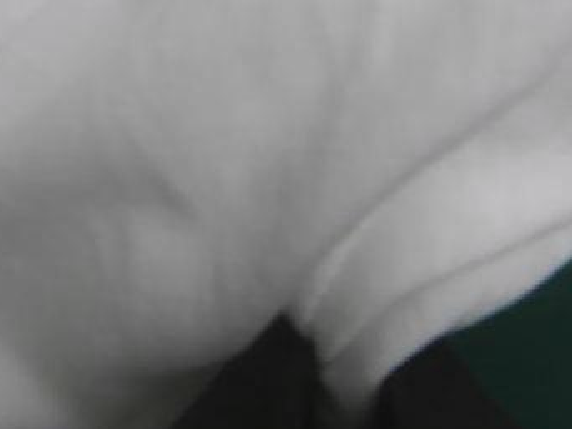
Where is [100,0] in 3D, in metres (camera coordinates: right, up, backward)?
(-0.023, 0.026, -0.102)

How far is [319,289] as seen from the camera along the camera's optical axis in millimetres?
105

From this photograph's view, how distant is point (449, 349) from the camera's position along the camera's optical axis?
0.320 feet

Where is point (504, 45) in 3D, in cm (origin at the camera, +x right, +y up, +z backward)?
(2.6, 2.0, -9.4)

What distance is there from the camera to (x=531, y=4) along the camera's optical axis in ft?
0.306

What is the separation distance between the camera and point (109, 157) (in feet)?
0.344

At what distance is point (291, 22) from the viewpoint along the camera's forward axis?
97 millimetres

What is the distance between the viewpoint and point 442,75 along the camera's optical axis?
3.76 inches

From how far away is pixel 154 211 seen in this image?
108mm

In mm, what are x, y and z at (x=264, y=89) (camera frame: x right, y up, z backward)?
(-3, 15, -99)

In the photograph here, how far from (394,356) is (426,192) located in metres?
0.019

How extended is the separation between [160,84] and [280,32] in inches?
0.64

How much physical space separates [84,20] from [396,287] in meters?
0.050

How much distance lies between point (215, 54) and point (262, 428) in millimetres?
44

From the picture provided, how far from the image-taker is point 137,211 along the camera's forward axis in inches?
4.25

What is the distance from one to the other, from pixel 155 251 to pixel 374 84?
0.119 ft

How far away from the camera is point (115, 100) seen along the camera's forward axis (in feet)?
0.335

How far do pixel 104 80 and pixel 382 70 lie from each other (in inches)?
1.35
